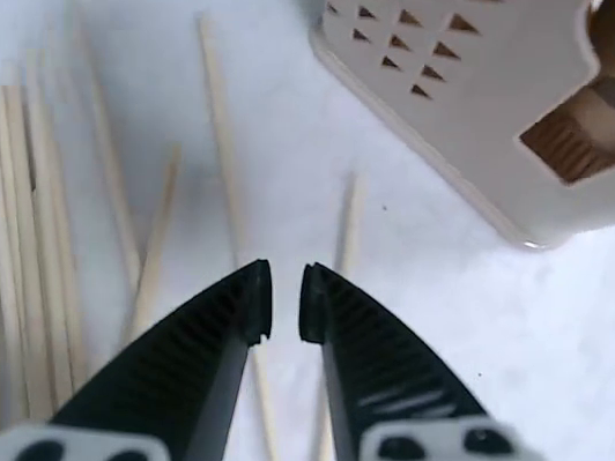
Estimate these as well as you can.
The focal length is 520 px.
the point at (372, 114) behind the point at (487, 9) (depth)	9 cm.
greater camera distance (the point at (512, 75), the point at (435, 109))	The point at (435, 109).
camera-to-basket at (434, 76) distance	18 cm.
estimated depth of the point at (30, 335)	20 cm.
